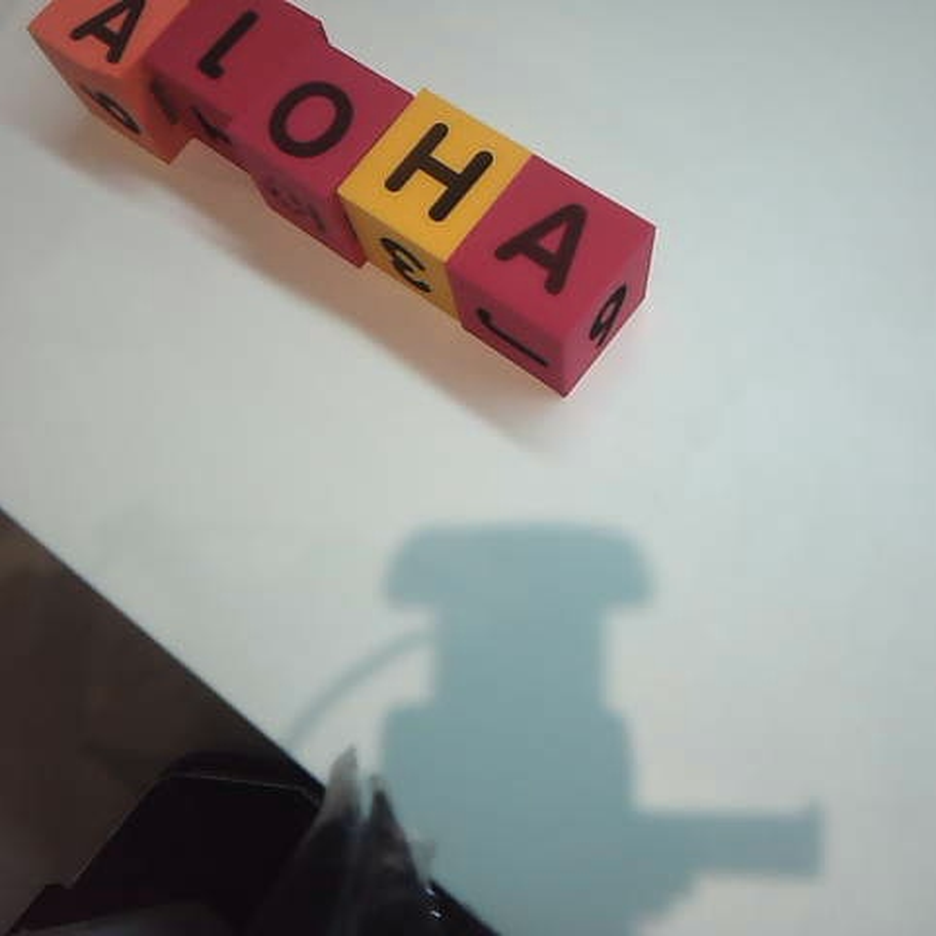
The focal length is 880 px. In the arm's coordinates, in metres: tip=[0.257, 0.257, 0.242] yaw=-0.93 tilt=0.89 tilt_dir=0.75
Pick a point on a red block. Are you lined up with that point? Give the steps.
Red block: pixel (328, 108)
Going straight down, the gripper lands at: (509, 785)
Error right in the picture ≈ -0.060 m
Error up in the picture ≈ 0.231 m
Picture right, in the arm's axes = (cos(yaw), sin(yaw)) = (cos(-0.93), sin(-0.93)) = (0.598, -0.802)
Picture up, in the arm's axes = (-sin(yaw), cos(yaw)) = (0.802, 0.598)
Move = error right × picture right + error up × picture up = -0.060 × (0.598, -0.802) + 0.231 × (0.802, 0.598) = (0.149, 0.186) m
Goal = tip + move = (0.257, 0.257) + (0.149, 0.186) = (0.406, 0.443) m
Length of the move = √(0.149² + 0.186²) = 0.238 m
Lined up (within 0.02 m)? 0.238 ≥ 0.02, so no
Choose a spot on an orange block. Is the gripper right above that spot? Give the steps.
Orange block: pixel (94, 39)
Going straight down, the gripper lands at: (509, 785)
Error right in the picture ≈ -0.154 m
Error up in the picture ≈ 0.268 m
Picture right, in the arm's axes = (cos(yaw), sin(yaw)) = (cos(-0.93), sin(-0.93)) = (0.598, -0.802)
Picture up, in the arm's axes = (-sin(yaw), cos(yaw)) = (0.802, 0.598)
Move = error right × picture right + error up × picture up = -0.154 × (0.598, -0.802) + 0.268 × (0.802, 0.598) = (0.123, 0.284) m
Goal = tip + move = (0.257, 0.257) + (0.123, 0.284) = (0.380, 0.541) m
Length of the move = √(0.123² + 0.284²) = 0.309 m
Lined up (within 0.02 m)? 0.309 ≥ 0.02, so no
